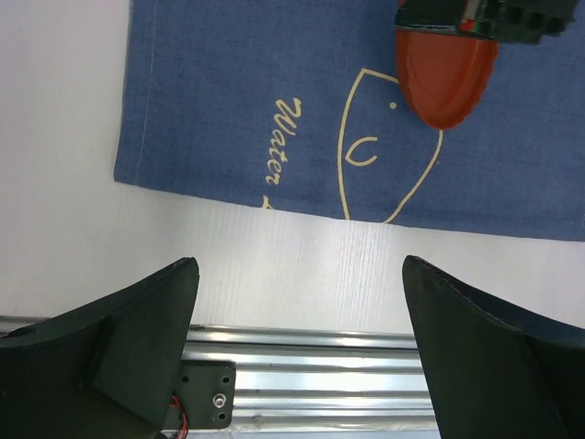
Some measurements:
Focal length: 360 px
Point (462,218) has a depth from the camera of 0.396 m.
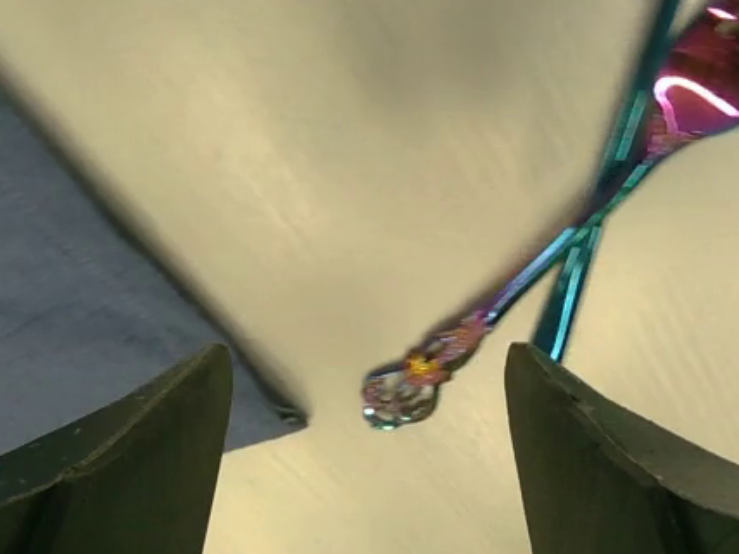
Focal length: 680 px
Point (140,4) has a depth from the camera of 0.158 m.
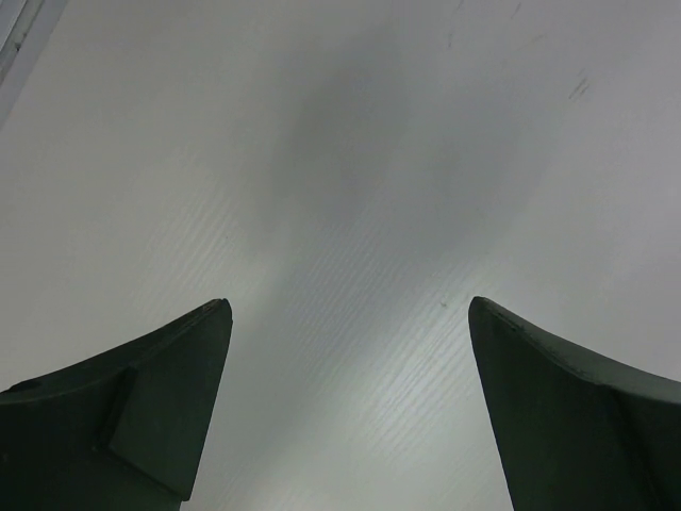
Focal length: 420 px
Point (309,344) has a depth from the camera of 0.257 m.
